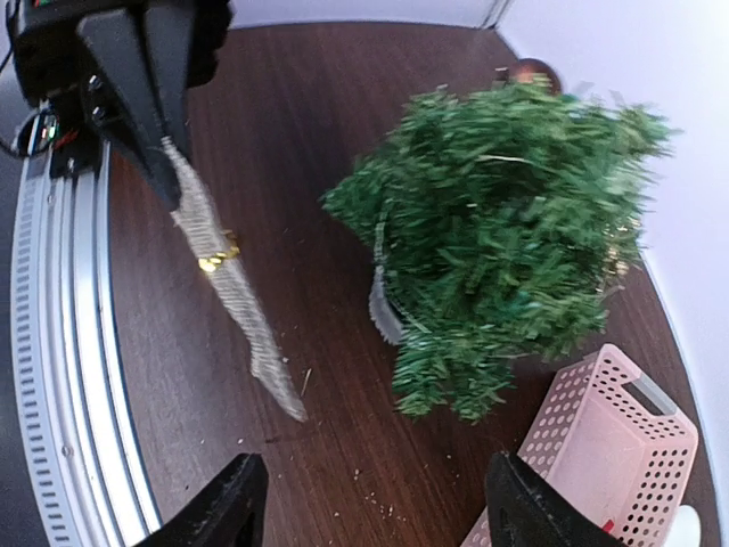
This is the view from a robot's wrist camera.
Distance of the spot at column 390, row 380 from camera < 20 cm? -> no
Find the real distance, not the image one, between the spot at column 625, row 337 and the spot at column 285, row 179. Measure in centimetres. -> 48.2
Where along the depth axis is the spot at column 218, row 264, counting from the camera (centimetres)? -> 12.4
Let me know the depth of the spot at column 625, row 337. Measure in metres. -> 0.442
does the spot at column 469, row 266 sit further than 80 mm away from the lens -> yes
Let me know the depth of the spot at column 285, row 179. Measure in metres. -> 0.412
